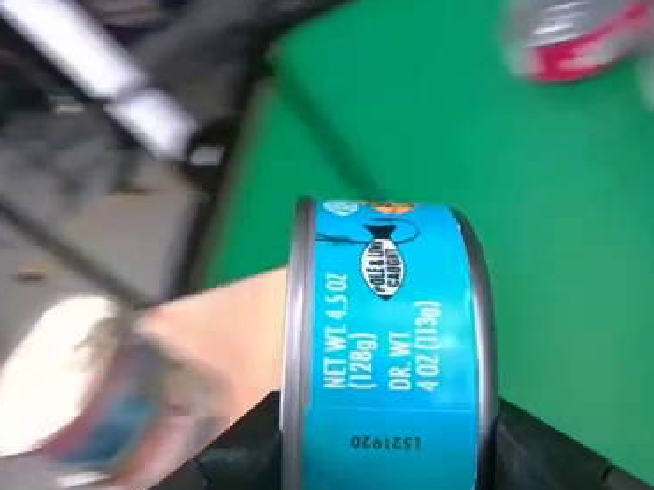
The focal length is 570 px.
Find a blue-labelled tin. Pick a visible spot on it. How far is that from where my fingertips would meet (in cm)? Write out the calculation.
Where the fingertips would meet: pixel (387, 415), depth ≈ 11.0 cm
Blue-labelled tin: pixel (382, 398), depth ≈ 8.8 cm
Ahead = object depth - fingertip depth = 8.8 - 11.0 = -2.2 cm
Right of the fingertips ≈ -0.3 cm
Down from the fingertips ≈ -0.6 cm
Distance = √(ahead² + right² + down²) = √((-2.2)² + (-0.3)² + (-0.6)²) = 2.3 cm
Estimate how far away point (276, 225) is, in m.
0.447
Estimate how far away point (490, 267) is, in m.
0.320
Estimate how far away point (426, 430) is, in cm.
8.8
